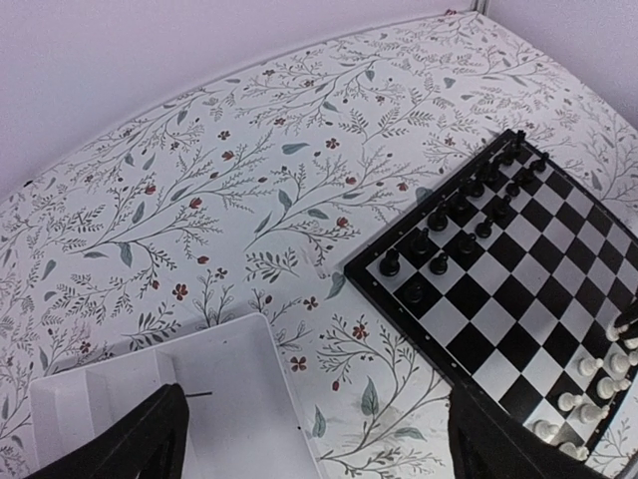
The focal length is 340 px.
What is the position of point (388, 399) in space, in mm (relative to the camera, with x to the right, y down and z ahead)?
(58, 132, 247)

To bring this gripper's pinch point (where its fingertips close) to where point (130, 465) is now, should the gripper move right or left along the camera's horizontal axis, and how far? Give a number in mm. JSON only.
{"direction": "left", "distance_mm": 44}

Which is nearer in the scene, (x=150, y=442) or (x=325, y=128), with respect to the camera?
(x=150, y=442)

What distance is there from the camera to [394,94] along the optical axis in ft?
1.414

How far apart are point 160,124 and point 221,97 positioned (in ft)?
0.325

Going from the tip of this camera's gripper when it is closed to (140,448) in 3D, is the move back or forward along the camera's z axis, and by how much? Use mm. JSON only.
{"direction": "back", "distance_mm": 29}

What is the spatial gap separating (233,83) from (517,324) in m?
0.489

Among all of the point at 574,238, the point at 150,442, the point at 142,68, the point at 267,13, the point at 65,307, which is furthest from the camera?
the point at 267,13

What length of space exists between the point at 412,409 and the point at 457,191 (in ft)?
0.695

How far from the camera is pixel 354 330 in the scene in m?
0.280

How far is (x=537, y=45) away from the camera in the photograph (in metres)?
0.533

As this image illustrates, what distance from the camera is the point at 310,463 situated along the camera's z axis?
0.739 ft

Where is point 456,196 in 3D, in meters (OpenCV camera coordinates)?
(0.137, -0.038, 0.312)

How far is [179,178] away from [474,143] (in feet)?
1.183

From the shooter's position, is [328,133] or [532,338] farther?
[328,133]

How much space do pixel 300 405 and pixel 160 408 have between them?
0.646ft

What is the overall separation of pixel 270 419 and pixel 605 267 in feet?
1.158

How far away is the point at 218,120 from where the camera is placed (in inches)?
17.12

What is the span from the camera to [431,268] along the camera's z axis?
28.2 cm

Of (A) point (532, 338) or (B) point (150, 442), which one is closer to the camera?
(B) point (150, 442)

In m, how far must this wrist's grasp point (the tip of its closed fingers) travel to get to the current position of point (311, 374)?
0.181

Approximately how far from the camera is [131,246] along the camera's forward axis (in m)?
0.344

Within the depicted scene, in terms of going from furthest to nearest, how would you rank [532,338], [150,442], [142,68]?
[142,68] → [532,338] → [150,442]

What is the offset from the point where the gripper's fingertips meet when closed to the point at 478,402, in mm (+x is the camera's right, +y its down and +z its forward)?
(43, -6, -16)

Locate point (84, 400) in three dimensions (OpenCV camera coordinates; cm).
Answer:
(-22.9, 16.4, 25.5)

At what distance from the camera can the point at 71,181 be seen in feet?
1.363

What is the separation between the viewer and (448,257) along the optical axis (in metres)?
0.287
